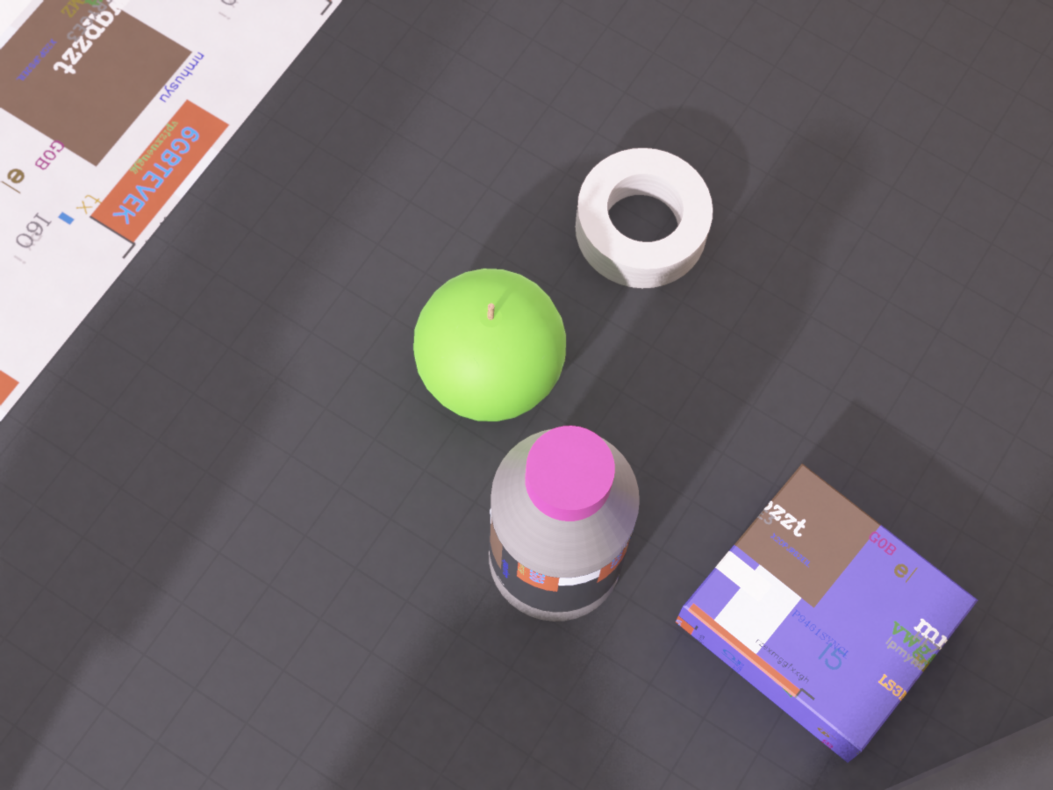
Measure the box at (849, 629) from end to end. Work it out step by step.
Physical size ≈ 8.4 cm
Endpoints: (738, 539), (914, 682)
Size in pixels = √((914 - 738)² + (682 - 539)²) = 227 px
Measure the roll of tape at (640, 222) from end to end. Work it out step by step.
Physical size ≈ 6.0 cm
Endpoints: (625, 285), (659, 150)
Size in pixels = √((659 - 625)² + (285 - 150)²) = 139 px
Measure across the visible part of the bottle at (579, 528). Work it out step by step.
Physical size ≈ 5.1 cm
Endpoints: (490, 502), (628, 543)
Size in pixels = √((628 - 490)² + (543 - 502)²) = 144 px
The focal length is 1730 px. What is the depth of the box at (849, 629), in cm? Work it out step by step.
Depth = focal length × physical size / size in pixels = 1730 × 8.4 / 227 = 64.0 cm
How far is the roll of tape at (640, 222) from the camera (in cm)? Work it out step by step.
Depth = focal length × physical size / size in pixels = 1730 × 6.0 / 139 = 74.7 cm
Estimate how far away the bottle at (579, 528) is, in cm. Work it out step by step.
Depth = focal length × physical size / size in pixels = 1730 × 5.1 / 144 = 61.3 cm
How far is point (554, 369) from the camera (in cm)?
67.6
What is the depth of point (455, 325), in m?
0.664
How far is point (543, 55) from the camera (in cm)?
77.0
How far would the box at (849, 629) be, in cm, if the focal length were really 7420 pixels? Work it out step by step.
Depth = focal length × physical size / size in pixels = 7420 × 8.4 / 227 = 274.6 cm
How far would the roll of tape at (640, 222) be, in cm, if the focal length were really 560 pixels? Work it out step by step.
Depth = focal length × physical size / size in pixels = 560 × 6.0 / 139 = 24.2 cm
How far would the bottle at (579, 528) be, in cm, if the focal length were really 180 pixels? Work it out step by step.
Depth = focal length × physical size / size in pixels = 180 × 5.1 / 144 = 6.4 cm
